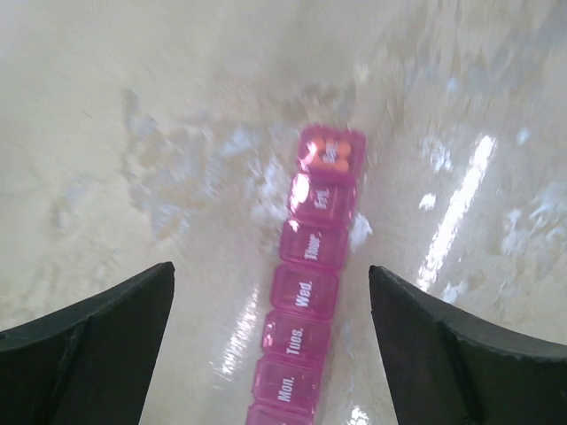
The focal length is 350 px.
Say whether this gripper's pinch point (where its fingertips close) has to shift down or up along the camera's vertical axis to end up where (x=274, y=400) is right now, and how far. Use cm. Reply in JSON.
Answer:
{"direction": "down", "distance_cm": 8.5}

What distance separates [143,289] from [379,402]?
172mm

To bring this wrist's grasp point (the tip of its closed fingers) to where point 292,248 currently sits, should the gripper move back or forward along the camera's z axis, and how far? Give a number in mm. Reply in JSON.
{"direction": "forward", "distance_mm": 58}

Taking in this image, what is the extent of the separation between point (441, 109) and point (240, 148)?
0.13 metres

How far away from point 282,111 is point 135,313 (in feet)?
0.55

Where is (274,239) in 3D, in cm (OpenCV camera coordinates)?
(-1.0, 1.6, 23.1)

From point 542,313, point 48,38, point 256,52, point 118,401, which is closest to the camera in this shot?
point 118,401

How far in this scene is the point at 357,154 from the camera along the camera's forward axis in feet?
0.67

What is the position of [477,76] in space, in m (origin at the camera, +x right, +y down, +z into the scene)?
(0.120, -0.088, 0.218)

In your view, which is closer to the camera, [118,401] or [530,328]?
[118,401]

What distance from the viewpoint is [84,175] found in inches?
10.06

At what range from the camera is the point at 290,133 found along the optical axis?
23.4 cm

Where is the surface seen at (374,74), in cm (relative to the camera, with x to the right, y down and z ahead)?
(5.6, -9.3, 22.8)

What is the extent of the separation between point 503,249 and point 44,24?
37.1cm

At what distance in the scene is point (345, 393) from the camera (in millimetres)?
218

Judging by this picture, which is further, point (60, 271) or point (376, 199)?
point (60, 271)

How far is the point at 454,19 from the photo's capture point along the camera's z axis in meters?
0.22

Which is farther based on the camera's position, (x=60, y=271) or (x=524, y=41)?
(x=60, y=271)

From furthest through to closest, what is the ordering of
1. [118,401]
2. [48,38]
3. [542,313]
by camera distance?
[48,38] > [542,313] > [118,401]

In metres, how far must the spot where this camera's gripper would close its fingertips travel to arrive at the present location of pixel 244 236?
0.09

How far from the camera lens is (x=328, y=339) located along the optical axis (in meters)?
0.20

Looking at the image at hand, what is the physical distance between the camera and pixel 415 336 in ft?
0.31

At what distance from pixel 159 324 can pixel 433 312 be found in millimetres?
98

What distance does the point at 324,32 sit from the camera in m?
0.23

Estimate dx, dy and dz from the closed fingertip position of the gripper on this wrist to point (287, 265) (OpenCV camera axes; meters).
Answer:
(0.007, 0.005, 0.058)

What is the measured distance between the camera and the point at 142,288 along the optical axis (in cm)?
11.5
